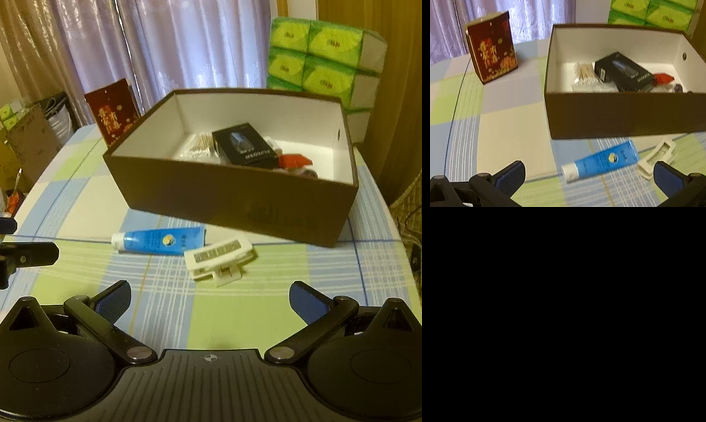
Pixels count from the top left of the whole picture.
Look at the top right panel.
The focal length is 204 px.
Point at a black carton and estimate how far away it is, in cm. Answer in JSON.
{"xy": [623, 71], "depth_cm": 44.8}
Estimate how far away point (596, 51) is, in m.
0.513
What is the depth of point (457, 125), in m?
0.376
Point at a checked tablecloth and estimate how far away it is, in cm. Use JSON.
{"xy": [454, 108], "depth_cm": 40.6}
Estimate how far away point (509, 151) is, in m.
0.352
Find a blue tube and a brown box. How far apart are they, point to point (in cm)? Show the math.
Blue tube: at (600, 161), depth ≈ 33.6 cm
Brown box: at (629, 113), depth ≈ 33.2 cm
Gap in the image plane ≈ 9.3 cm
Depth gap = 33.6 - 33.2 = 0.4 cm
Straight-line distance = sqrt(gap in the image plane^2 + depth gap^2) = sqrt(9.3^2 + 0.4^2) = 9.3 cm
